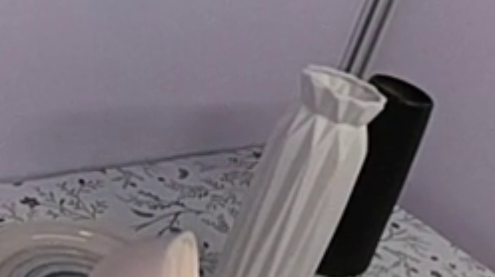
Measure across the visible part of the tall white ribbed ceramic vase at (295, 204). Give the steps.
Actual span ≈ 7.6 cm
Edges: (251, 185), (337, 222)
Span in the image = sqrt((337 - 251)^2 + (222 - 185)^2) = 94 px
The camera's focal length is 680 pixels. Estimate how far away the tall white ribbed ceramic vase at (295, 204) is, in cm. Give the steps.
Distance = focal length * actual span / span in the image = 680 * 7.6 / 94 = 55.0 cm
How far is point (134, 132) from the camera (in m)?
0.775
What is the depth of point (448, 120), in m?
0.956
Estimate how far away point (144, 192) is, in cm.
74.5
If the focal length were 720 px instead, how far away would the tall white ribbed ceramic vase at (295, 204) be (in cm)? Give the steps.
Distance = focal length * actual span / span in the image = 720 * 7.6 / 94 = 58.2 cm
